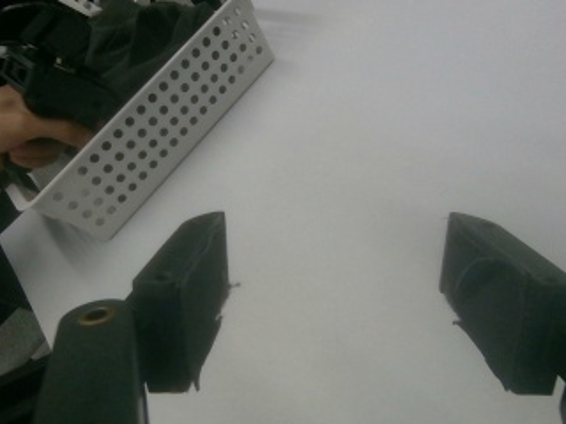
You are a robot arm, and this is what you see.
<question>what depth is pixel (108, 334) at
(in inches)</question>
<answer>The camera is 2.4 in from pixel (108, 334).</answer>
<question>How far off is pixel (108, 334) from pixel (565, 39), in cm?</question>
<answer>Roughly 35.2 cm in a straight line.</answer>
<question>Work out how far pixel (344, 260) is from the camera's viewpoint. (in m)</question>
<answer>Approximately 0.263 m.</answer>
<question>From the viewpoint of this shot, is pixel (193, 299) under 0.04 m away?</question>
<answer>no</answer>
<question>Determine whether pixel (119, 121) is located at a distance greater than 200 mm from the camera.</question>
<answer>yes</answer>
